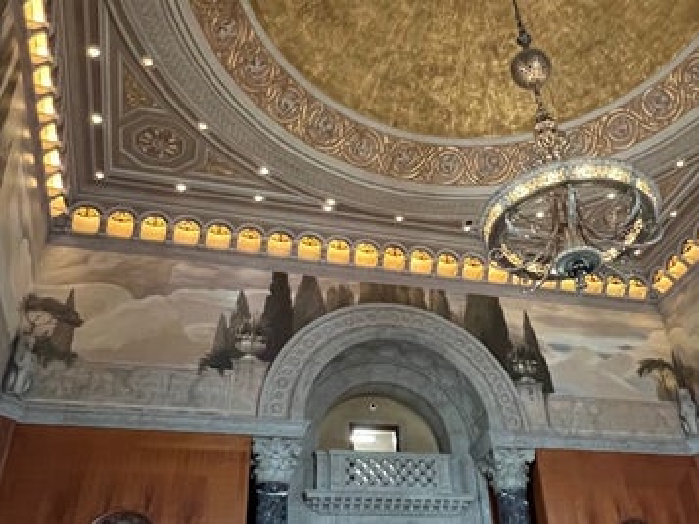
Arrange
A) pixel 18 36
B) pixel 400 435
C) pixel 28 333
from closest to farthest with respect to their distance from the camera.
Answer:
1. pixel 18 36
2. pixel 28 333
3. pixel 400 435

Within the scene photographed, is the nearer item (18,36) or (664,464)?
(18,36)

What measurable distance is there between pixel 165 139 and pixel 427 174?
3.58 metres

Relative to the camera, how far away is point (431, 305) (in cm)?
979

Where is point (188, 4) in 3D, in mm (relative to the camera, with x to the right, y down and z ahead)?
(-1709, -2789, 7961)

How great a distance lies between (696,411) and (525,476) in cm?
275

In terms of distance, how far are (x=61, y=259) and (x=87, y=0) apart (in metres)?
3.09

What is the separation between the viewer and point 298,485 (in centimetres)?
876

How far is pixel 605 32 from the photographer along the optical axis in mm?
9344

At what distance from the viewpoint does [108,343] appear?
8413mm

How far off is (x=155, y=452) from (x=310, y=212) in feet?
12.3

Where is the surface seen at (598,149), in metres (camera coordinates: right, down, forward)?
(3.58, -1.62, 9.89)

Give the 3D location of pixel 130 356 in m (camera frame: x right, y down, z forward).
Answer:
(-2.44, 1.07, 8.37)

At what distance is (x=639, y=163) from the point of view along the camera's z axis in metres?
9.55

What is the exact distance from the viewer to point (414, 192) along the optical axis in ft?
33.1

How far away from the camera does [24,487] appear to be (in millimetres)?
7416

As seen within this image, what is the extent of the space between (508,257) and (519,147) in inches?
177

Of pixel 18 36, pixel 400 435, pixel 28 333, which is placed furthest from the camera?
pixel 400 435

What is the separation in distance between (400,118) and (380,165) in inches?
28.2

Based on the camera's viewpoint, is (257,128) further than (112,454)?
Yes

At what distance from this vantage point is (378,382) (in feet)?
32.5

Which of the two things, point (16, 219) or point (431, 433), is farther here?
point (431, 433)

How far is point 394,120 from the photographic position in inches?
394
